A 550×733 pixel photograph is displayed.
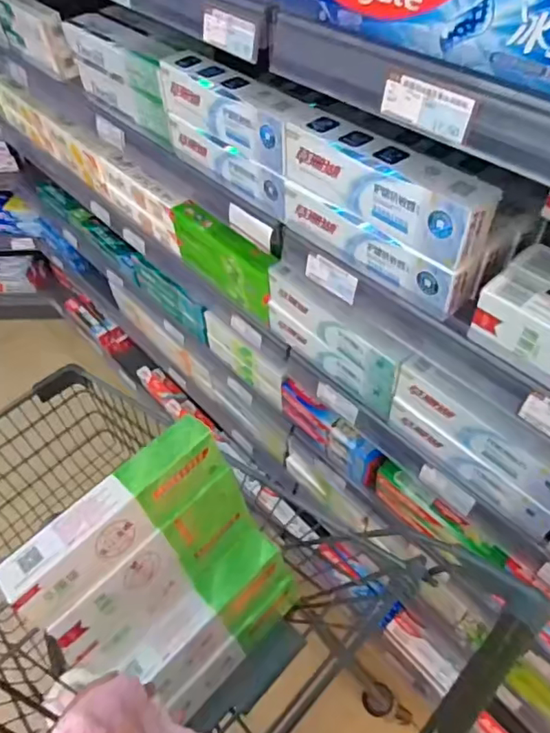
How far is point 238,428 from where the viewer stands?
4.178 ft

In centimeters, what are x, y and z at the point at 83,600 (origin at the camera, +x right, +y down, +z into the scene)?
(-18.7, 22.9, 53.2)

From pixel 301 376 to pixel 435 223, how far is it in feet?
1.353

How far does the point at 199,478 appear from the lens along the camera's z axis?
1.916 feet

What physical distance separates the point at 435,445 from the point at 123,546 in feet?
1.246

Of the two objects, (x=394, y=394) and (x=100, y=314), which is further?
(x=100, y=314)

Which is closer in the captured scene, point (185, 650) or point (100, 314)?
point (185, 650)

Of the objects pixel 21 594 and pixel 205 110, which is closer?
pixel 21 594

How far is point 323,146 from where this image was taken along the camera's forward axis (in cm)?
52.2

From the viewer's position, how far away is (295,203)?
1.964 ft

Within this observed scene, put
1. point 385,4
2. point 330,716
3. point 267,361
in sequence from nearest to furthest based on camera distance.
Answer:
1. point 385,4
2. point 267,361
3. point 330,716

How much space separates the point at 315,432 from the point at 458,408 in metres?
0.375

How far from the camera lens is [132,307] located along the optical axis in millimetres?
1419

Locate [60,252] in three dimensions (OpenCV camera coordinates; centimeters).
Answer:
(-65.4, -34.7, 165.8)

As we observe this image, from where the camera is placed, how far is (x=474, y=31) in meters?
0.348

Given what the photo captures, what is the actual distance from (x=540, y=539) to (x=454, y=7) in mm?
531

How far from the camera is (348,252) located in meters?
0.573

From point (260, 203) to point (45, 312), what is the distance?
1606 mm

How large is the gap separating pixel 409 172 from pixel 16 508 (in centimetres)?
97.0

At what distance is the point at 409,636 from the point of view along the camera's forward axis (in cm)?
108.4

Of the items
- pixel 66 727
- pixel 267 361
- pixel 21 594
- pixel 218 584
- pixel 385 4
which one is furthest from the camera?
pixel 267 361

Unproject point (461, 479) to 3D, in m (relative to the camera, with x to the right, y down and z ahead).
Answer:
(0.228, 0.138, 0.663)

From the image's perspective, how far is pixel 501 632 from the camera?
45.4 cm
